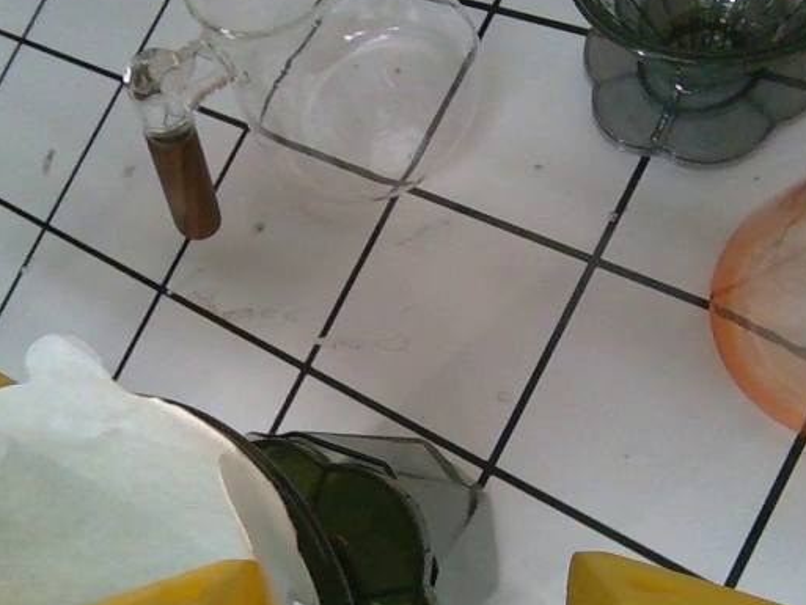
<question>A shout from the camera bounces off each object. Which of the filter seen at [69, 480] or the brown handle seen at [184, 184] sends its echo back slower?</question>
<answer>the brown handle</answer>
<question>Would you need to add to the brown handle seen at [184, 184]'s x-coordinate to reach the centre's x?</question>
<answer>yes</answer>
